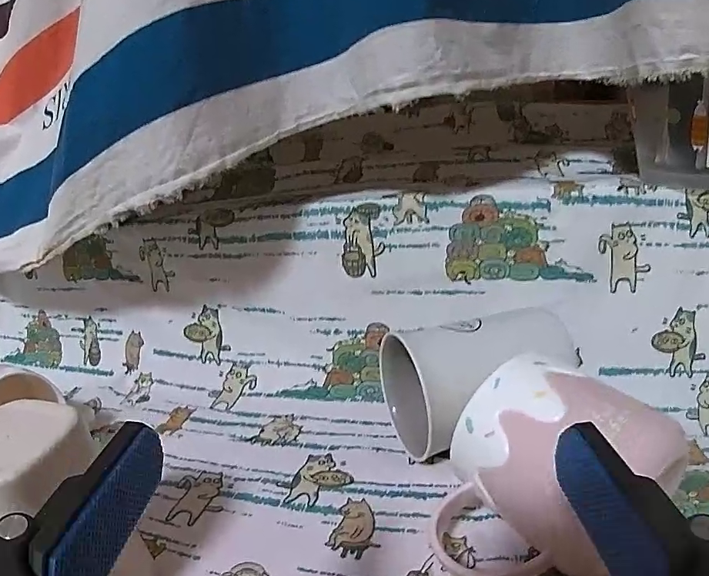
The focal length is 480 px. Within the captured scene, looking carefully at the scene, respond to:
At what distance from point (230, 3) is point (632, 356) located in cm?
38.3

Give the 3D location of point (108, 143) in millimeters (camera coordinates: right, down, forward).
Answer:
(-165, -96, 276)

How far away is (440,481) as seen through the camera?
0.263 metres

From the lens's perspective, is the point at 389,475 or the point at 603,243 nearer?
the point at 389,475

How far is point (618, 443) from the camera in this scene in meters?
0.155

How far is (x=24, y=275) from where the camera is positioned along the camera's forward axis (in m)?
0.465

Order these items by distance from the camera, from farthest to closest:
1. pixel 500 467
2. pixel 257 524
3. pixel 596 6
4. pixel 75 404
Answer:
1. pixel 75 404
2. pixel 596 6
3. pixel 257 524
4. pixel 500 467

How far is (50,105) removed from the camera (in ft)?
1.228

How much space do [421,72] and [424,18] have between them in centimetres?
3.3

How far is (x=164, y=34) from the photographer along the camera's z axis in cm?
25.2

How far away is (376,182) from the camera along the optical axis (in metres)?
0.403

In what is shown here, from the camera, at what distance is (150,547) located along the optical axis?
8.70 inches

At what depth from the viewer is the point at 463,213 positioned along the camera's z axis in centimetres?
33.2

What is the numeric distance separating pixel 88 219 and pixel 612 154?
45.1 centimetres

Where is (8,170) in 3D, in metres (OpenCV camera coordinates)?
(-0.368, -0.124, 0.392)

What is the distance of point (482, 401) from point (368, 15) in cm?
22.9

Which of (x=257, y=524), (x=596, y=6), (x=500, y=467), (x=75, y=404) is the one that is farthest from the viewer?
(x=75, y=404)

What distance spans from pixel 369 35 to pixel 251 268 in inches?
8.26

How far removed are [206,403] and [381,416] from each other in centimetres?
15.2

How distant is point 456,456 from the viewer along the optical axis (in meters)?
0.213

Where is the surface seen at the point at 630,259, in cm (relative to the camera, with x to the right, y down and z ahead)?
(20.2, -2.1, 30.5)

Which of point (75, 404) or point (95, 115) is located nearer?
point (95, 115)
